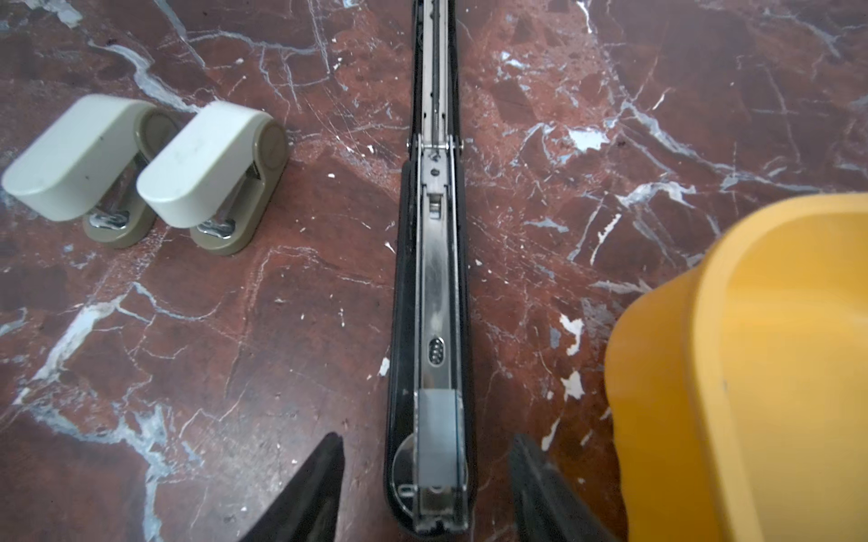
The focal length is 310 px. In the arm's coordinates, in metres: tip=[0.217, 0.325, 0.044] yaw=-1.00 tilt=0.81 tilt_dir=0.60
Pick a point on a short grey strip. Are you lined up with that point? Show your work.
Short grey strip: pixel (437, 422)
Where the gripper would land if lowered vertically: (419, 444)
Offset right in the image ≈ 0.007 m
Offset up in the image ≈ 0.006 m
Image right, in the arm's axes = (cos(yaw), sin(yaw)) = (cos(-1.00), sin(-1.00)) = (0.540, -0.841)
Image up, in the arm's axes = (-sin(yaw), cos(yaw)) = (0.841, 0.540)
Move = offset right · image right + offset up · image up = 0.007 · (0.540, -0.841) + 0.006 · (0.841, 0.540) = (0.009, -0.003) m
New position = tip + move = (0.217, 0.325) + (0.009, -0.003) = (0.226, 0.322) m
Length of the move = √(0.009² + (-0.003)²) = 0.009 m
Lined up (within 0.02 m)? 0.009 < 0.02, so yes
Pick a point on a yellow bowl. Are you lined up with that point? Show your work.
Yellow bowl: pixel (751, 375)
Where the gripper would land if lowered vertically: (419, 444)
Offset right in the image ≈ 0.143 m
Offset up in the image ≈ 0.020 m
Image right, in the arm's axes = (cos(yaw), sin(yaw)) = (cos(-1.00), sin(-1.00)) = (0.540, -0.841)
Image up, in the arm's axes = (-sin(yaw), cos(yaw)) = (0.841, 0.540)
Move = offset right · image right + offset up · image up = 0.143 · (0.540, -0.841) + 0.020 · (0.841, 0.540) = (0.094, -0.109) m
New position = tip + move = (0.217, 0.325) + (0.094, -0.109) = (0.311, 0.216) m
Length of the move = √(0.094² + (-0.109)²) = 0.144 m
Lined up (within 0.02 m)? 0.144 ≥ 0.02, so no
